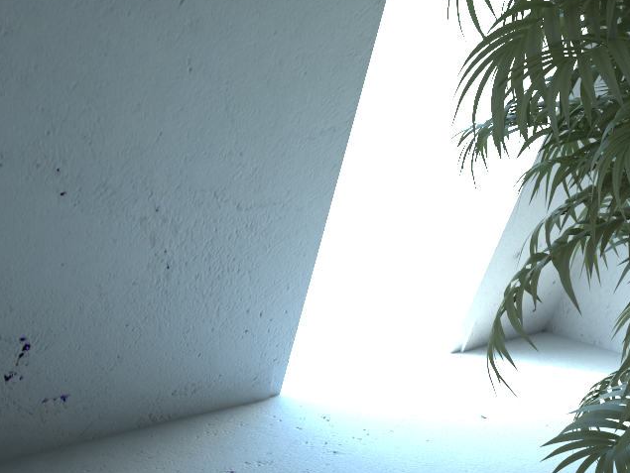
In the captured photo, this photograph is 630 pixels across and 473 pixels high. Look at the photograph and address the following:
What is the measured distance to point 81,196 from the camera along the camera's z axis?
199 centimetres

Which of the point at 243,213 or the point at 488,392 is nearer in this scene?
the point at 243,213

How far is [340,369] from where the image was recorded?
3.07 metres

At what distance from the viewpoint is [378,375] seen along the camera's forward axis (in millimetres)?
3009

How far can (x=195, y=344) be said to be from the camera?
99.9 inches

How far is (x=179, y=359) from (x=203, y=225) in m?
0.52

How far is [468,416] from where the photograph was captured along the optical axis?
2563mm

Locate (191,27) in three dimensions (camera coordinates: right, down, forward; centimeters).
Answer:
(-25, -43, 180)

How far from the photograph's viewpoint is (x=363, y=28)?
199cm

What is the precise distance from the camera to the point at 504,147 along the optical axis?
89 centimetres

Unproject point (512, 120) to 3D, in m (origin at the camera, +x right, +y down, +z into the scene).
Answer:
(0.29, -0.17, 1.29)

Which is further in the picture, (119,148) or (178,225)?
(178,225)

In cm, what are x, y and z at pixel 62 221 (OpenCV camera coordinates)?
(-58, -3, 202)

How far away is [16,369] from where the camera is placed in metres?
2.30

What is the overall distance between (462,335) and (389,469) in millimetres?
969

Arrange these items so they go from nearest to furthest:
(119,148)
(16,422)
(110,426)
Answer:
(119,148) → (16,422) → (110,426)

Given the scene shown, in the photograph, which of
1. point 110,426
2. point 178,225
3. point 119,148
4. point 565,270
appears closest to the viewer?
point 565,270

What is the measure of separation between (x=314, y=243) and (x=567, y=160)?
4.32ft

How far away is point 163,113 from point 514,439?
1.27 meters

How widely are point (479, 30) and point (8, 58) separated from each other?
3.53 ft

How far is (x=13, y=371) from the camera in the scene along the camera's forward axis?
90.4 inches

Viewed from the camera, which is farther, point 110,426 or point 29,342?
point 110,426

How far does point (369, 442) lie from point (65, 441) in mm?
890
